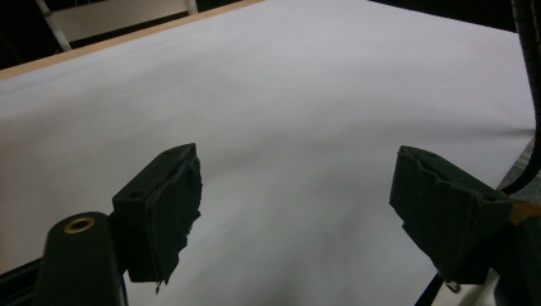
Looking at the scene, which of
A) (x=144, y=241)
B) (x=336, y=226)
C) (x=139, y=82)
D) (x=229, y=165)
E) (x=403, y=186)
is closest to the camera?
(x=144, y=241)

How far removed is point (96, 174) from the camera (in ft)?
0.782

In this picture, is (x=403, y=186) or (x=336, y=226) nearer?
(x=403, y=186)

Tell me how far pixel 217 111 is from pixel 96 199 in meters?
0.140

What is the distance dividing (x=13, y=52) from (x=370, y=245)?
6.255 ft

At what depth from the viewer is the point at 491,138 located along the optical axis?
9.89 inches

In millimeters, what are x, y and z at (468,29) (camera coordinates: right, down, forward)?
(312, -194, 432)

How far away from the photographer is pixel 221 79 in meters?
0.346

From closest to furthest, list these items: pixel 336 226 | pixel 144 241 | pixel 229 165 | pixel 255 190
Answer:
1. pixel 144 241
2. pixel 336 226
3. pixel 255 190
4. pixel 229 165

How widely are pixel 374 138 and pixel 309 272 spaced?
0.143 m

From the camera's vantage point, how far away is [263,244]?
0.186 meters

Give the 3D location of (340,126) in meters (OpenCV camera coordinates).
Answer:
(0.068, -0.026, 0.272)

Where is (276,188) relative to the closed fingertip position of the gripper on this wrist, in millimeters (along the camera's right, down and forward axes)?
(-5, 20, 106)

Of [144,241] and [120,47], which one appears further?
[120,47]

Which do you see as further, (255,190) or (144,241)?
(255,190)

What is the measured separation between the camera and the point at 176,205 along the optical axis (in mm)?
81

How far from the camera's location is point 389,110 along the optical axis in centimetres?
28.8

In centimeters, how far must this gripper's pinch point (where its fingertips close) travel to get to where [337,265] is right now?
9.2

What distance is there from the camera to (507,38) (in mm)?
401

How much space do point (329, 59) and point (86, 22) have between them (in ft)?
5.336

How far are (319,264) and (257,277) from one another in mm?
40

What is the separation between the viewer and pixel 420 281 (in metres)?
0.164

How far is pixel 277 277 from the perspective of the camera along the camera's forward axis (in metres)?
0.169

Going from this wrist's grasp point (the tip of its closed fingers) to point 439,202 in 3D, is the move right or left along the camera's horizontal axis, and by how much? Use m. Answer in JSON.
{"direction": "right", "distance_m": 0.037}

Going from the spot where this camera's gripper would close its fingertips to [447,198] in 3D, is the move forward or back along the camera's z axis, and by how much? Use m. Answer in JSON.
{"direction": "back", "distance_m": 0.041}

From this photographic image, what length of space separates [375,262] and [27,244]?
9.33 inches

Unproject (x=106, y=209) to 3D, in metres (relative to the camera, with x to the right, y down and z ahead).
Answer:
(-0.126, 0.043, 0.211)
